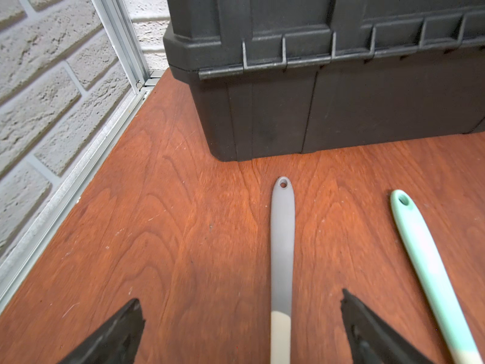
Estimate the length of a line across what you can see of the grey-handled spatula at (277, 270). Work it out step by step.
Physical size ~ 1.6 cm
Endpoints: (270, 270), (292, 270)
Size in the image = 292 - 270 = 22 px
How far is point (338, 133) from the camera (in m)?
0.20
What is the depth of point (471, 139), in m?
0.22
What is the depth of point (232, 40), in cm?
12.6
